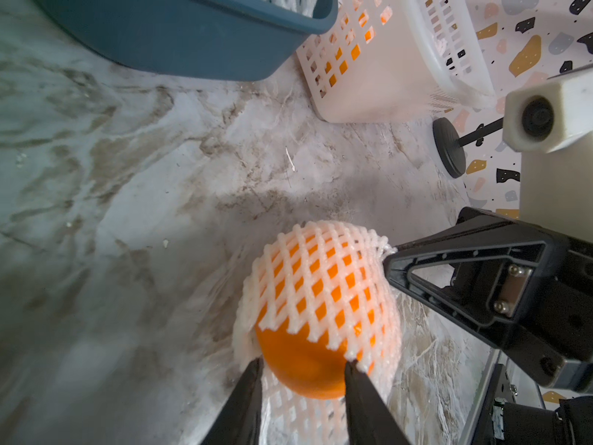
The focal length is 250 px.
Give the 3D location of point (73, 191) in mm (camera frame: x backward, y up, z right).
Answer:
(-106, 12, -91)

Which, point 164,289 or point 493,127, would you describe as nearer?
point 164,289

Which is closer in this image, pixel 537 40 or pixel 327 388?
pixel 327 388

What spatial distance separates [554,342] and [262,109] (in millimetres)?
215

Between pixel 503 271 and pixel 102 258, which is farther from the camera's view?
pixel 503 271

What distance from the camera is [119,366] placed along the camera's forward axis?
10.0cm

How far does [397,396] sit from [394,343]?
141 mm

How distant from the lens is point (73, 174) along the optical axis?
0.351 feet

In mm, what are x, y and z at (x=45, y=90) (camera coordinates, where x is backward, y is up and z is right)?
(-108, 51, -104)

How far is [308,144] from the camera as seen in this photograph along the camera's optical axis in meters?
0.21

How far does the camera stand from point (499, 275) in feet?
0.44

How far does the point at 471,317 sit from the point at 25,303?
0.20m

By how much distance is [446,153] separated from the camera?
43.8 centimetres

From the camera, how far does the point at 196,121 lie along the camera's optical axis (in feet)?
0.49

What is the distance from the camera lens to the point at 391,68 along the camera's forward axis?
0.517 ft

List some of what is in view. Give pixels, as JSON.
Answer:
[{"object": "white foam net", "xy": [321, 270]}]

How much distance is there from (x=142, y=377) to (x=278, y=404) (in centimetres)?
5.8

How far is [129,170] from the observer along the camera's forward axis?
0.396 ft
